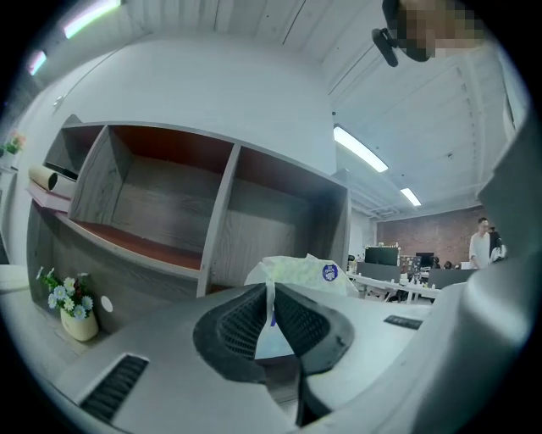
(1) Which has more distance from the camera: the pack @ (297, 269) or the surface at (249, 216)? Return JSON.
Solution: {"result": "surface at (249, 216)"}
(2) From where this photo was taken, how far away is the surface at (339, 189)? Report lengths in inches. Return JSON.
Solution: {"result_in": 10.9}
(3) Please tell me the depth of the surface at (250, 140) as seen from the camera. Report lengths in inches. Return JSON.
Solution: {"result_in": 14.4}
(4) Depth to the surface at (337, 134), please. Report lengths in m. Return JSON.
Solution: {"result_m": 1.287}
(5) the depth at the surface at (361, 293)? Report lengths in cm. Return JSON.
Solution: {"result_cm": 196.5}
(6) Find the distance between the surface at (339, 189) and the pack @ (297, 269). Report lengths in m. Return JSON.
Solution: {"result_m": 0.233}
